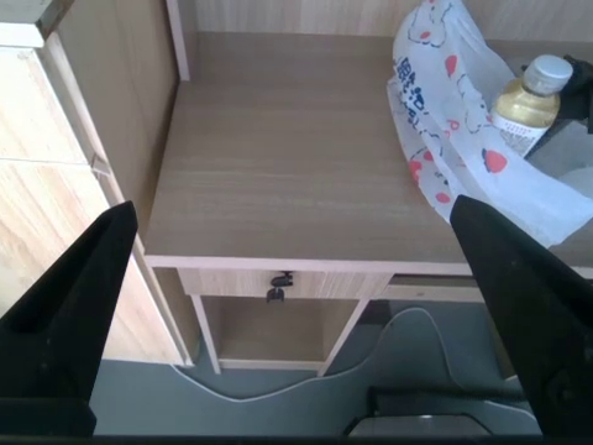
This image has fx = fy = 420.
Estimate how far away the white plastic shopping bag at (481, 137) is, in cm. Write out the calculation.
Physical size: about 28.8 cm
Endpoints: (394, 53), (576, 230)
Size in pixels = sqrt((576 - 394)^2 + (230 - 53)^2) = 254 px
Depth = focal length * physical size / size in pixels = 420 * 28.8 / 254 = 47.6 cm
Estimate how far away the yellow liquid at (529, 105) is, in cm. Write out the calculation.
Physical size: about 5.1 cm
Endpoints: (502, 94), (554, 116)
Size in pixels = sqrt((554 - 502)^2 + (116 - 94)^2) = 56 px
Depth = focal length * physical size / size in pixels = 420 * 5.1 / 56 = 38.2 cm
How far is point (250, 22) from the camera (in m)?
0.65
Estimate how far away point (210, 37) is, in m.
0.66
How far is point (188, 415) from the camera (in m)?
0.94
